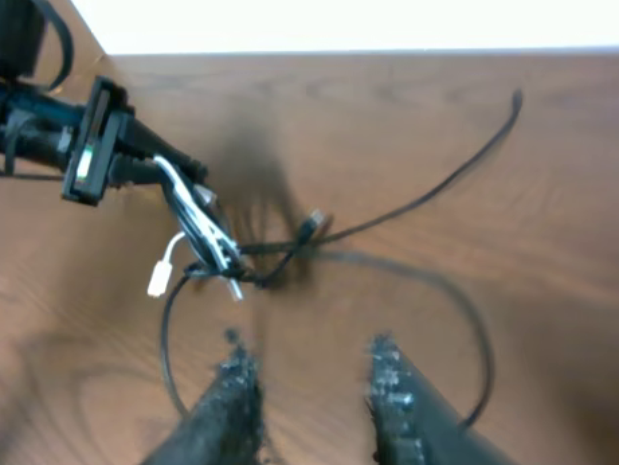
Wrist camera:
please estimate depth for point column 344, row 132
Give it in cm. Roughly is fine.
It's roughly 52cm from the lens.

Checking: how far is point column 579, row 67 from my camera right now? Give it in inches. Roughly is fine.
19in or so.

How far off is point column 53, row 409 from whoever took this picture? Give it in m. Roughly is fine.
Roughly 0.39m.

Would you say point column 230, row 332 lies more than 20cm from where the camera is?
yes

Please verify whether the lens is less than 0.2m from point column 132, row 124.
no

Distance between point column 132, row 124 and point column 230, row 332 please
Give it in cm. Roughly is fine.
roughly 19cm

